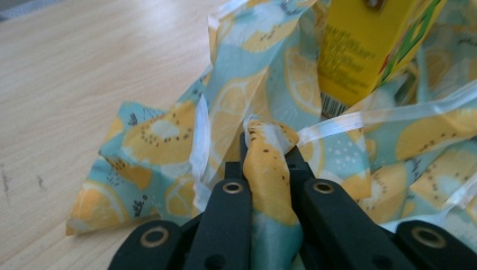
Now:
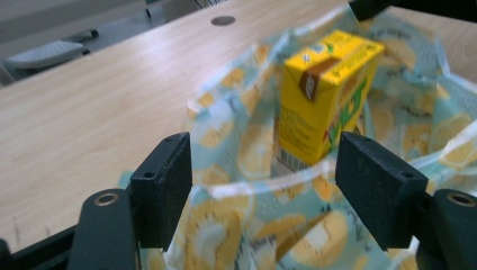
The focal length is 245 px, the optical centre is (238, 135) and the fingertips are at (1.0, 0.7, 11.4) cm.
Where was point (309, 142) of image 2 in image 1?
[360, 74]
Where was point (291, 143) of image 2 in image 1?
[333, 80]
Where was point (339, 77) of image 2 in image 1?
out of view
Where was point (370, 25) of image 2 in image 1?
out of view
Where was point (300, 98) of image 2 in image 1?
[359, 9]
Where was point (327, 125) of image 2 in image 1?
[392, 46]
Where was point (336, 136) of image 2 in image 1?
[389, 73]
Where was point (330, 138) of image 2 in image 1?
[386, 71]
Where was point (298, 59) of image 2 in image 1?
out of view
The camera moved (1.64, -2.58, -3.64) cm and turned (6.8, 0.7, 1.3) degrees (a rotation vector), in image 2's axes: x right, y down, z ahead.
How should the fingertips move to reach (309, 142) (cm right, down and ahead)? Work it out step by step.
Match in image 1: (360, 74)
Lens distortion: small
Without the rotation = (360, 74) rotated by (-6.8, -0.7, -1.3) degrees = (353, 102)
Disparity in x = 353 − 309 = 44 px
Pixels from centre = 353 − 238 = 115 px
Depth = (focal length × move right − pixels from centre × move ahead) / disparity = (245 × 1.64 − 115 × (-3.64)) / 44 = (401.8 − (-418.6)) / 44 = 820.4 / 44 = 18.6 cm
Right of the camera = (x − centre x) × depth / focal length = (309 − 238) × 18.6 / 245 = 5.4 cm
Down from the camera = (y − centre y) × depth / focal length = (142 − 135) × 18.6 / 245 = 0.5 cm
From the fingertips = (right, down, depth) − fingertips = (5.4, 0.5, 18.6) − (1.0, 0.7, 11.4) = (4.4, -0.2, 7.2) cm
Between the fingers? no
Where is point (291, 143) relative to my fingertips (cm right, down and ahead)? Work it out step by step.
Match in image 1: (333, 80)
Lens distortion: small
Without the rotation = (333, 80) rotated by (-6.8, -0.7, -1.3) degrees = (327, 108)
Disparity in x = 327 − 291 = 36 px
Pixels from centre = 327 − 238 = 89 px
Depth = (focal length × move right − pixels from centre × move ahead) / disparity = (245 × 1.64 − 89 × (-3.64)) / 36 = (401.8 − (-323.96)) / 36 = 725.76 / 36 = 20.2 cm
Right of the camera = (x − centre x) × depth / focal length = (291 − 238) × 20.2 / 245 = 4.4 cm
Down from the camera = (y − centre y) × depth / focal length = (143 − 135) × 20.2 / 245 = 0.7 cm
From the fingertips = (right, down, depth) − fingertips = (4.4, 0.7, 20.2) − (1.0, 0.7, 11.4) = (3.4, 0.0, 8.8) cm
Between the fingers? no
